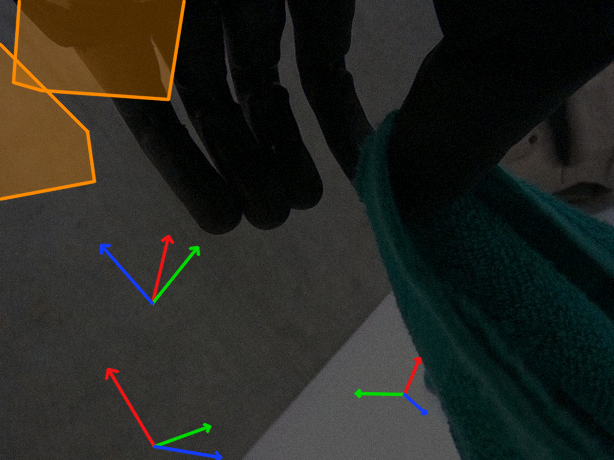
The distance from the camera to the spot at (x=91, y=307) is 607 mm.
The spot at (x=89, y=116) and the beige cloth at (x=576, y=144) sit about 777 mm from each other.
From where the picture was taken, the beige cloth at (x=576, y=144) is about 542 mm away.
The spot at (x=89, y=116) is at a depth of 645 mm.
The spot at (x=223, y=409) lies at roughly 670 mm from the camera.
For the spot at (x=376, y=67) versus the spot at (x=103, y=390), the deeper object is the spot at (x=376, y=67).
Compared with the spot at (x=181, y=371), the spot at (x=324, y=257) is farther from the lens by 156 mm.
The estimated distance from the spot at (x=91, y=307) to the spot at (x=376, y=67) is 745 mm.
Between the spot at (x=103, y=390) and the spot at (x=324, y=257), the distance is 465 mm.
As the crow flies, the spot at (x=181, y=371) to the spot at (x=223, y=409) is 103 mm.
